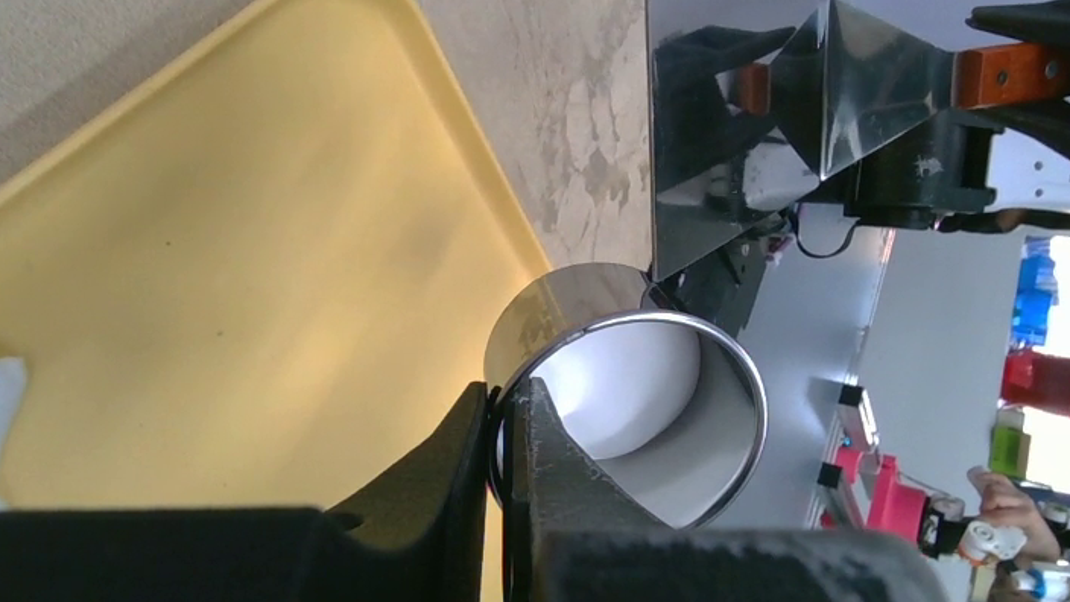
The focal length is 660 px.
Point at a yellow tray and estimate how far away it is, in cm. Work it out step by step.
Position in the image: (245, 269)
Edge pixels: (0, 468), (475, 121)
Span in the image = sqrt((475 - 0)^2 + (468 - 121)^2) = 588 px
Actual span ≈ 17.6 cm
Distance from the camera = focal length * actual span / span in the image = 660 * 17.6 / 588 = 19.8 cm
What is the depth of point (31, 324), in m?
0.154
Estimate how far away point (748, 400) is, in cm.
14.8
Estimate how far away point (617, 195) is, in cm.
36.7
